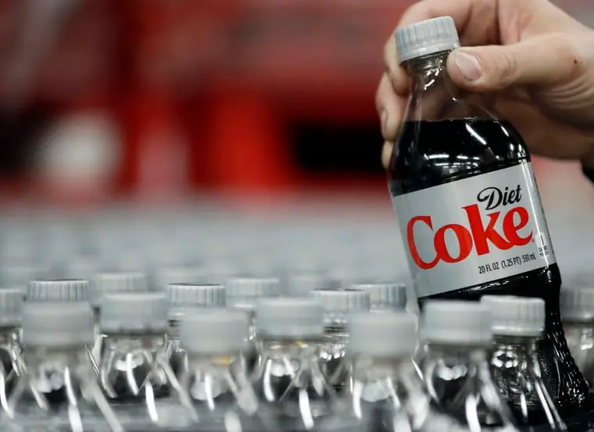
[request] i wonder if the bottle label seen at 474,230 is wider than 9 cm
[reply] No.
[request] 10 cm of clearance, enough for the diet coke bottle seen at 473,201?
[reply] Yes.
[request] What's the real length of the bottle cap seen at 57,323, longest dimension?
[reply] 3.1 cm.
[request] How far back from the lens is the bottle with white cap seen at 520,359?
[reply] 67.9 cm.
